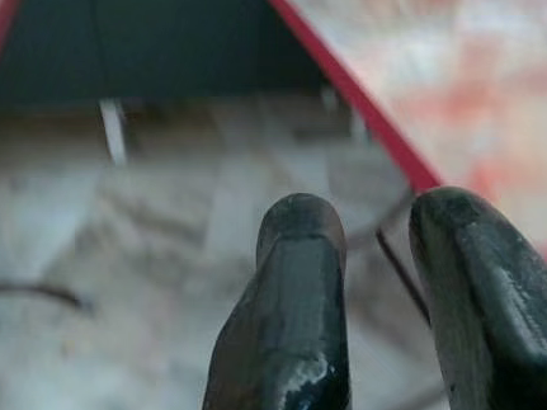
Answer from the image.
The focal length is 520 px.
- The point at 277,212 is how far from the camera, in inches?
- About 3.8 in from the camera.
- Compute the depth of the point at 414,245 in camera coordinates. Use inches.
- Looks like 3.8 in.
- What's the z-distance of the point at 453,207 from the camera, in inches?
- 3.3 in, roughly.
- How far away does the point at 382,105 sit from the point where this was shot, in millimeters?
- Somewhere near 302 mm.
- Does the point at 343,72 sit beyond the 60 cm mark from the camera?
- Nope
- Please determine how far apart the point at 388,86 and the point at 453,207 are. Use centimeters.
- roughly 25.7 cm
